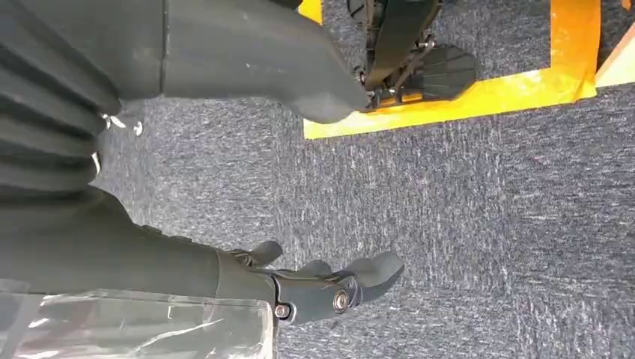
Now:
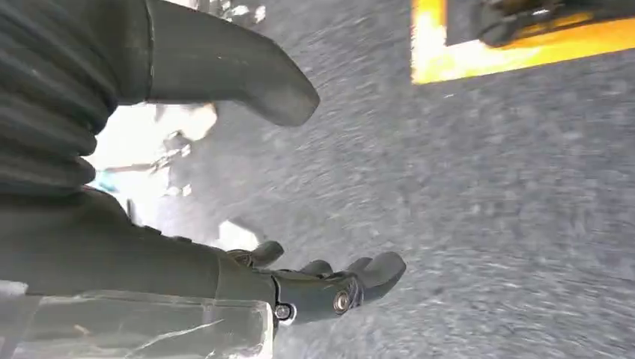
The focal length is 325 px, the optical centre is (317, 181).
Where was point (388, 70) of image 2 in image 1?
[279, 128]
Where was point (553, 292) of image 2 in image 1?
[423, 309]
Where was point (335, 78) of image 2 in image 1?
[233, 132]
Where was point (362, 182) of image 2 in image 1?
[261, 229]
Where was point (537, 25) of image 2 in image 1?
[389, 99]
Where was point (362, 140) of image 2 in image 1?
[259, 189]
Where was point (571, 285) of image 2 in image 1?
[435, 300]
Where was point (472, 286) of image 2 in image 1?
[363, 315]
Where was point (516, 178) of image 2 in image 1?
[389, 216]
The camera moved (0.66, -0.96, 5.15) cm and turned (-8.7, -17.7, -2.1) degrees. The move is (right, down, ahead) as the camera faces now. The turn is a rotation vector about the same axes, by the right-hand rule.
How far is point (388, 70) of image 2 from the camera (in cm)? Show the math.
Match in image 1: (279, 128)
Lens distortion: small
With the camera's turn undone = (279, 128) rotated by (8.7, 17.7, 2.1) degrees = (384, 75)
Parallax in y = 75 − 70 = 5 px, too small to triangulate
Depth ≈ 66.6 cm
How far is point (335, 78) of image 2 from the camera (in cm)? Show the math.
Match in image 1: (233, 132)
Lens distortion: small
With the camera's turn undone = (233, 132) rotated by (8.7, 17.7, 2.1) degrees = (337, 81)
Parallax in y = 81 − 78 = 3 px, too small to triangulate
Depth ≈ 77.7 cm
